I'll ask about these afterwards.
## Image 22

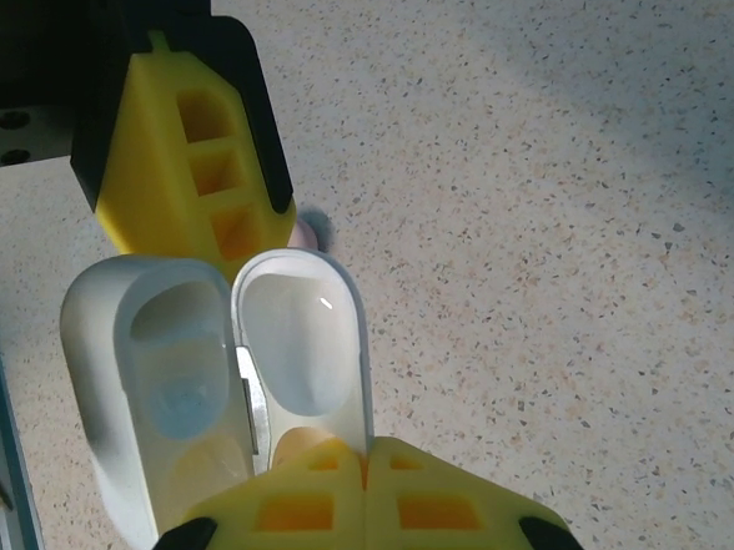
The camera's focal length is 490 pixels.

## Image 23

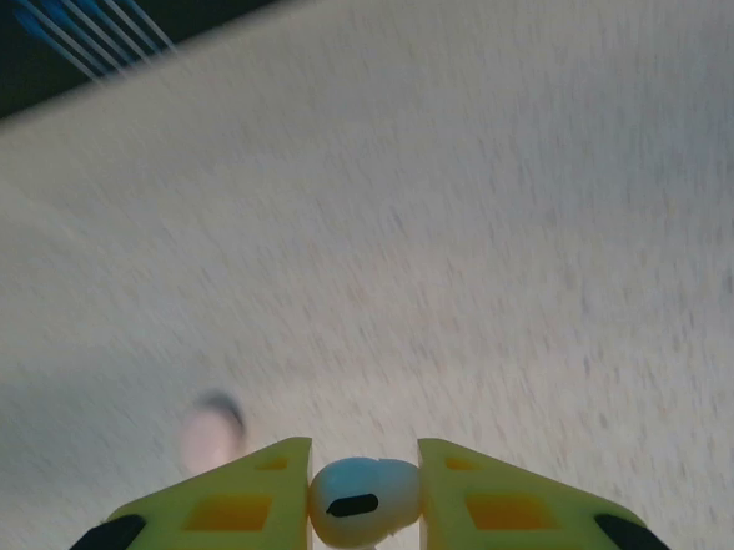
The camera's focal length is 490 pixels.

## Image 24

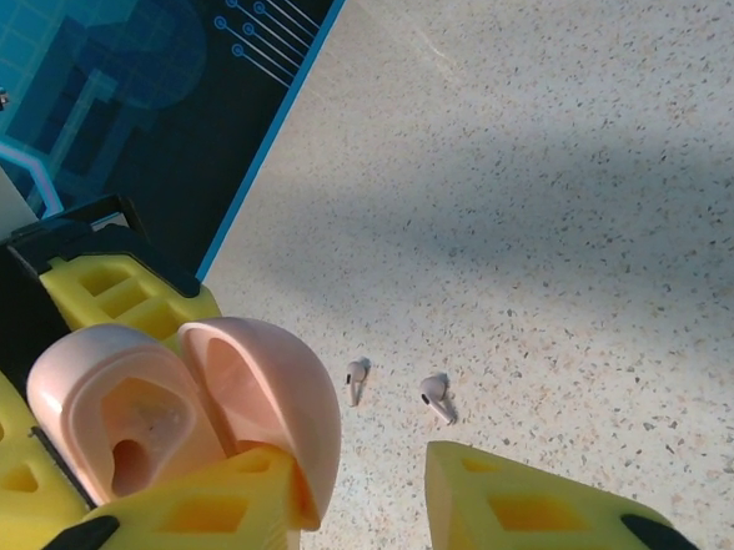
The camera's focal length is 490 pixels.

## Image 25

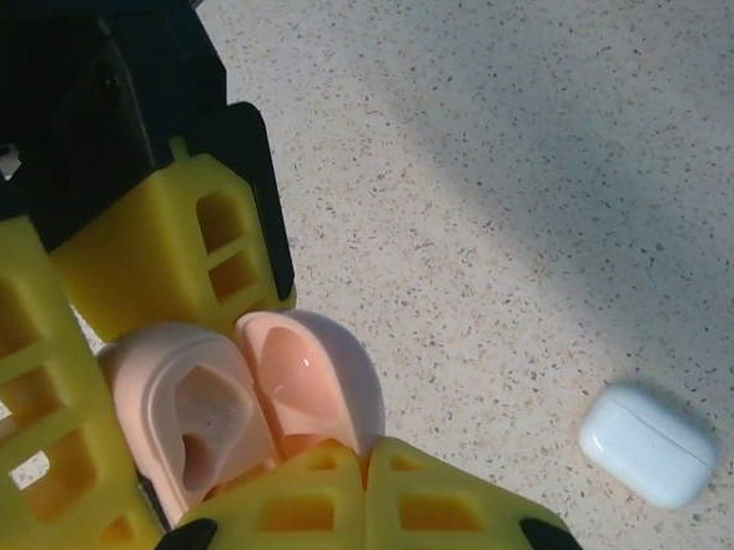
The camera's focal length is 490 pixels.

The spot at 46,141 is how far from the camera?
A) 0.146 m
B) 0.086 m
B
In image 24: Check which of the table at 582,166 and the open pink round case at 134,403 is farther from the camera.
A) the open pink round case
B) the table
B
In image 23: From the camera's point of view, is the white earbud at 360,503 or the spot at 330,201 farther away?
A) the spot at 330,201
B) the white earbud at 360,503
A
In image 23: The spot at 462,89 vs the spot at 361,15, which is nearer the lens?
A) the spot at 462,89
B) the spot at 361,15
A
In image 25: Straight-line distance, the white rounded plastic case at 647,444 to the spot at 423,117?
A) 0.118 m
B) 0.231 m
B
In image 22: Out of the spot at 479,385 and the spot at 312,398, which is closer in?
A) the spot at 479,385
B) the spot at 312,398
B
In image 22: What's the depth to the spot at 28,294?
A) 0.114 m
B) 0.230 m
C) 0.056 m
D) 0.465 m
D
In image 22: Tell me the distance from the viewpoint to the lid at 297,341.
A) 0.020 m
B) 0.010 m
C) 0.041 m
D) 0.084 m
D
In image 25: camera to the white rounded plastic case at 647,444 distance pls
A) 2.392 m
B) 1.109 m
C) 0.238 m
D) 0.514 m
C
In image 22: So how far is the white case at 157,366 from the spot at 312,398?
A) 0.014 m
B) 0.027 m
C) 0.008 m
B
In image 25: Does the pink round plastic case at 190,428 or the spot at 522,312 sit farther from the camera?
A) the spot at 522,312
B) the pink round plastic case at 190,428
A
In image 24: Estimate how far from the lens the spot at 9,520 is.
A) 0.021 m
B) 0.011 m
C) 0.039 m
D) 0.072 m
D
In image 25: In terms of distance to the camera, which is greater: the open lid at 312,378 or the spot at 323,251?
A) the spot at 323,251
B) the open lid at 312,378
A
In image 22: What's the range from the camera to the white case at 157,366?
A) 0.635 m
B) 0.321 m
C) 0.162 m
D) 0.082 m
D
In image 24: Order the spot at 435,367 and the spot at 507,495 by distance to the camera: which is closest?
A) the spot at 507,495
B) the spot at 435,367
A
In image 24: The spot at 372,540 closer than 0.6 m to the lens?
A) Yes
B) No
A
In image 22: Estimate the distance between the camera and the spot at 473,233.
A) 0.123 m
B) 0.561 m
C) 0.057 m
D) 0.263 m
D
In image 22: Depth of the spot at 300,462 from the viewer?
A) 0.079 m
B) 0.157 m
A
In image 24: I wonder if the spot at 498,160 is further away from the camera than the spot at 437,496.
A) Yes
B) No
A
